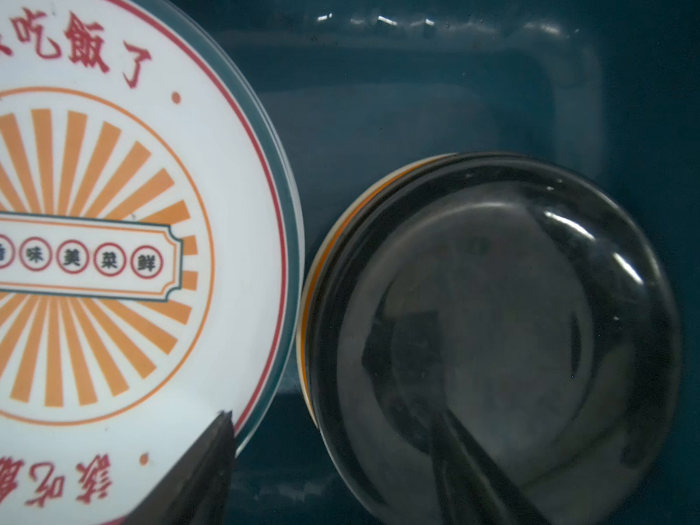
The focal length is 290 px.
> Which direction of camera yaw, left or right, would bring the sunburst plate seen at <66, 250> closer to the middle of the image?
left
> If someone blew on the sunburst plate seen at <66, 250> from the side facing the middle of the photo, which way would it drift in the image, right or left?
left
